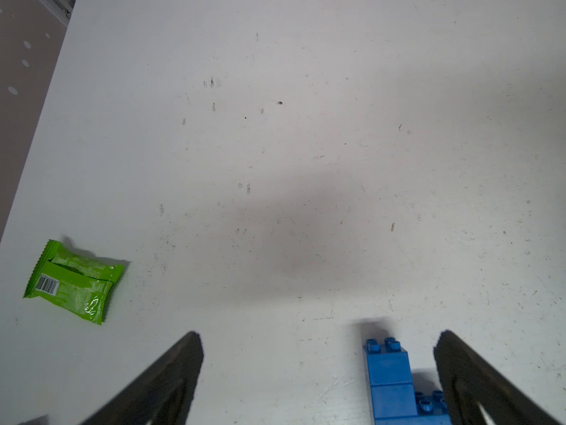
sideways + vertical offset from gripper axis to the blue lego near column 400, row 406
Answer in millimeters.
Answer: right: 60 / down: 110
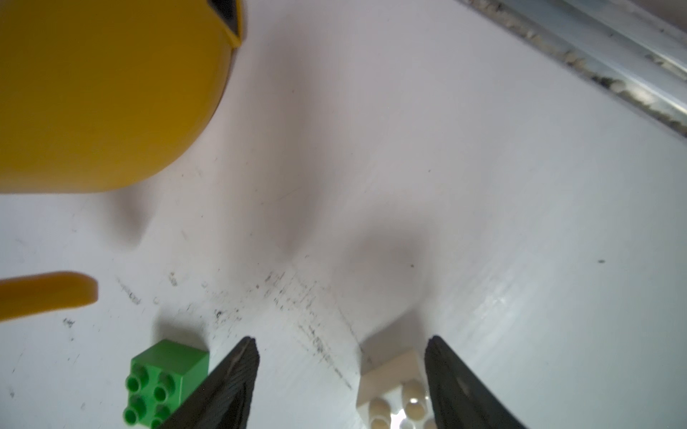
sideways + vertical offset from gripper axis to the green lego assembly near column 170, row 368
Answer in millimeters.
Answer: left: 88 / down: 34
